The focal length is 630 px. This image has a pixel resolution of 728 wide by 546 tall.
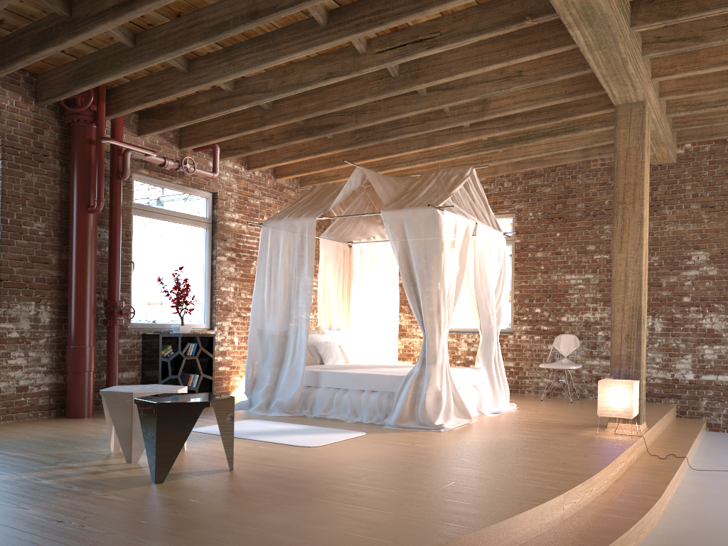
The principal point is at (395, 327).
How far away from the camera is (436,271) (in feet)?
19.7

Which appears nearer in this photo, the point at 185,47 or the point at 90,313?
the point at 185,47

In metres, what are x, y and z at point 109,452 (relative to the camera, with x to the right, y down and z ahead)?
(-2.12, 0.93, 4.65)

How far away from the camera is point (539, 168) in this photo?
357 inches

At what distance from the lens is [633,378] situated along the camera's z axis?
19.4 ft

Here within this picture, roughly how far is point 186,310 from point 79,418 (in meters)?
2.05

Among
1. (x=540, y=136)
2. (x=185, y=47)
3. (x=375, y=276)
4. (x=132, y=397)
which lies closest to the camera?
(x=132, y=397)

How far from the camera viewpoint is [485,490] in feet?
12.1

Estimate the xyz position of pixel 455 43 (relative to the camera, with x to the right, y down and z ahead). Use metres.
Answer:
(0.49, -2.35, 5.19)

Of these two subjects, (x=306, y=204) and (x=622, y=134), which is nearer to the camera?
(x=622, y=134)

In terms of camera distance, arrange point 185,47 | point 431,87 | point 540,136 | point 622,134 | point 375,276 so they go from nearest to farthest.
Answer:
point 185,47
point 622,134
point 431,87
point 540,136
point 375,276

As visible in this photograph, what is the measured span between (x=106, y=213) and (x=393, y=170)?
152 inches

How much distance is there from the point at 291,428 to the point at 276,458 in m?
1.27

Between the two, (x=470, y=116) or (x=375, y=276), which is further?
(x=375, y=276)

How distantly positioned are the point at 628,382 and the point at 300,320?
3349 mm

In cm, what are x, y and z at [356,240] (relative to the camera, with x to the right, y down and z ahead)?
(-53, -118, 854)

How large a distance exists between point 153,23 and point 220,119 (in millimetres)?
2095

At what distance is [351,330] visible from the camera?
28.5ft

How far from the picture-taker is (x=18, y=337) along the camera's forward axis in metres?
6.02

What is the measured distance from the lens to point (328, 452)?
15.6 ft

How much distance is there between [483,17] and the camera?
5.06 metres

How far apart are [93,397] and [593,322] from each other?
20.6ft

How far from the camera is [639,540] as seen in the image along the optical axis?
146 inches
